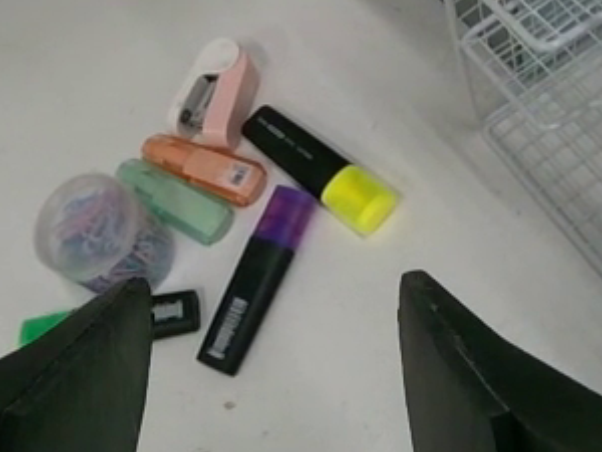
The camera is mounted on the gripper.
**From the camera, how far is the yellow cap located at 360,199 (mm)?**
About 418 mm.

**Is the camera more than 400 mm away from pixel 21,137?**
Yes.

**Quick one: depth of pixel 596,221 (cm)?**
About 39.2 cm.

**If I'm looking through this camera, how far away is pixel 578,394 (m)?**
About 0.089 m.

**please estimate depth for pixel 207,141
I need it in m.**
About 0.464 m.

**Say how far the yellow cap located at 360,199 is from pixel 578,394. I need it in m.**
About 0.330 m.

